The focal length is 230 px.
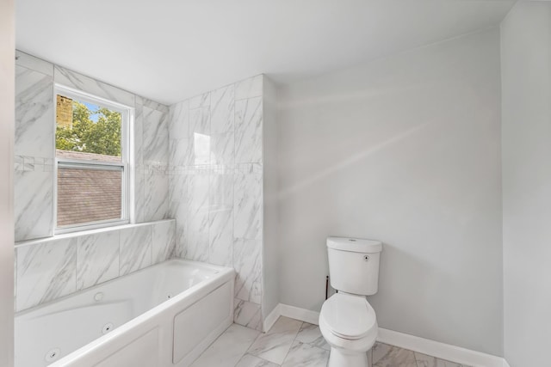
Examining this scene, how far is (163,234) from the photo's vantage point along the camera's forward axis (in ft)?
8.26

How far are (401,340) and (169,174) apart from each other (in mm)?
2800

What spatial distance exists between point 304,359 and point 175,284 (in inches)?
54.9

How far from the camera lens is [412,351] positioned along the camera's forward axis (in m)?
1.77

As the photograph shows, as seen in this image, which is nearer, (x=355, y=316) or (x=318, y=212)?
(x=355, y=316)

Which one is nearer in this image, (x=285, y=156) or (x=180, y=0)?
(x=180, y=0)

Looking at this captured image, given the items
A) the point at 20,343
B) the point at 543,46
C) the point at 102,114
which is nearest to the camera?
the point at 543,46

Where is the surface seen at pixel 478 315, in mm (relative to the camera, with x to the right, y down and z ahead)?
(1426, 927, 1616)

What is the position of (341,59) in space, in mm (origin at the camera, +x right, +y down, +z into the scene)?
(553, -1041, 1930)

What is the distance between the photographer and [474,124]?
1637 millimetres

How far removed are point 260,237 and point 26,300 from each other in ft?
5.45

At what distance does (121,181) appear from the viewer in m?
2.39

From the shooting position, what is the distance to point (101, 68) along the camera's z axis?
1881mm

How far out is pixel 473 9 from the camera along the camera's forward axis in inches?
56.0

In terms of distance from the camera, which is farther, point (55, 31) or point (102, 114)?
point (102, 114)

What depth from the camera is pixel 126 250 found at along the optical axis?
217 cm

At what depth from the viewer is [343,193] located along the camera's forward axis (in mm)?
2049

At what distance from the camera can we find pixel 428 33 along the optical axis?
1632 mm

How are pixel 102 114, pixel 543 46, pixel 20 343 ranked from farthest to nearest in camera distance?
pixel 102 114, pixel 20 343, pixel 543 46

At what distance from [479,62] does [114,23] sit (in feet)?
8.01

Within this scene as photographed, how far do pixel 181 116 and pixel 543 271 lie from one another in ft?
10.3

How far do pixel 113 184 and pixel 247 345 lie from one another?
6.47ft

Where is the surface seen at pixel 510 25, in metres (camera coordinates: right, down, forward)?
(1.49, -1.00, 1.46)
